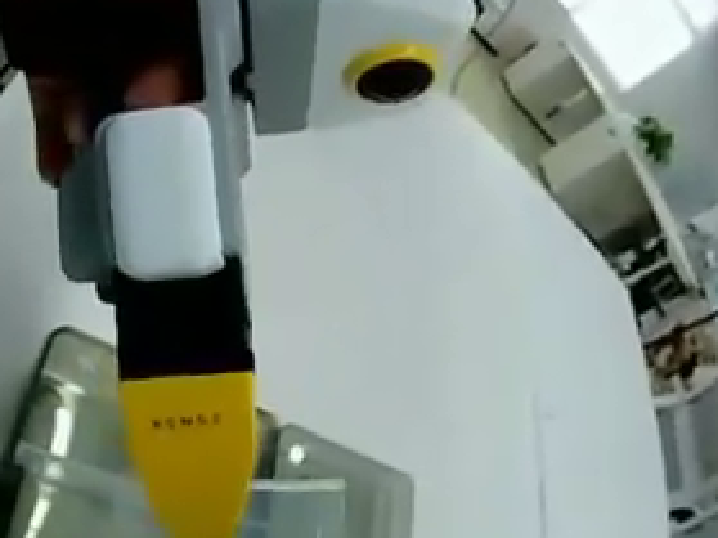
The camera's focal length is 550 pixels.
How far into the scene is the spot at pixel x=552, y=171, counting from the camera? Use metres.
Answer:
Around 3.747 m
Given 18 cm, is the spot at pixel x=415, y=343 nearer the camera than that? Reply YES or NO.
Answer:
NO
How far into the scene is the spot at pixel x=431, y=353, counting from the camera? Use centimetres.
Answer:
Around 45.9 cm
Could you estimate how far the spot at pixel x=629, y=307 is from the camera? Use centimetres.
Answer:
Around 116.6 cm
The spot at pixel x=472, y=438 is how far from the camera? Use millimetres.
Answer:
Around 452 mm
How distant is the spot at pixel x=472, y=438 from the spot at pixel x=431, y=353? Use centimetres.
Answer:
Around 8.3 cm
